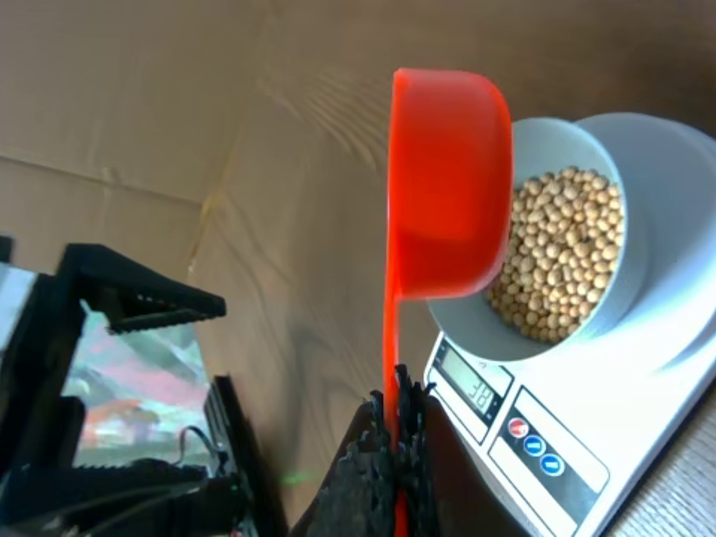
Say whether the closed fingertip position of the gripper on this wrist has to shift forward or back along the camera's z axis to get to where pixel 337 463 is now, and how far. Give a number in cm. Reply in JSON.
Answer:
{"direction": "back", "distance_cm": 2.0}

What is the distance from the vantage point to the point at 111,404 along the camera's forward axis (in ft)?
3.606

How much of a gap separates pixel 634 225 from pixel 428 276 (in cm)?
13.4

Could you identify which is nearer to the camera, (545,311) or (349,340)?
(545,311)

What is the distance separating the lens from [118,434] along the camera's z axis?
113.8 cm

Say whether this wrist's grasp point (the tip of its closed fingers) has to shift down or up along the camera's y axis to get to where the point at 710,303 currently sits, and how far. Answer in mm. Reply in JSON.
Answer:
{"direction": "up", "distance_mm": 20}

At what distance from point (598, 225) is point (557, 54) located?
0.162 m

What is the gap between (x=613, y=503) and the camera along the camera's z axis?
229 mm

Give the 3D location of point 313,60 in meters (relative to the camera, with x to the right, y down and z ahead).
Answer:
(-0.060, -0.288, 0.671)

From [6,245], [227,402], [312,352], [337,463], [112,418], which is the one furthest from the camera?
[112,418]

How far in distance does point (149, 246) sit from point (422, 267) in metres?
0.970

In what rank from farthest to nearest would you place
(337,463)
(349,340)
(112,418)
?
(112,418) > (349,340) > (337,463)

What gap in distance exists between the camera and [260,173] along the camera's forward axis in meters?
0.766

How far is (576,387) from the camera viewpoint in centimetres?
24.9

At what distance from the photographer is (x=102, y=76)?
0.803 m

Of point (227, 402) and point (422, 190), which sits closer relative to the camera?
point (422, 190)

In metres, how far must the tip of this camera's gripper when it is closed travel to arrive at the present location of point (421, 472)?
0.028

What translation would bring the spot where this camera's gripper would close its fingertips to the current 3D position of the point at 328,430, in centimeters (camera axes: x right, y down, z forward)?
(-3.3, 12.6, 38.9)

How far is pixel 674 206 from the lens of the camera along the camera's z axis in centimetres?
20.8

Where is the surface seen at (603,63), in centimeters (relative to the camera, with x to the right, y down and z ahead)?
(15.5, -12.9, 29.4)

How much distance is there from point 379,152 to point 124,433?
990mm

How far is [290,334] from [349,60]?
33.9 centimetres

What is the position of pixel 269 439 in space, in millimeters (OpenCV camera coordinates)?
(-105, 205, 587)

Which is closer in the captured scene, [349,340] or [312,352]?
[349,340]

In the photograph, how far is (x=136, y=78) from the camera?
0.824 meters

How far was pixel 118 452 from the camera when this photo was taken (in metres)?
1.155

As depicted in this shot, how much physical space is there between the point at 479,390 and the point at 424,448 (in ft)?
0.841
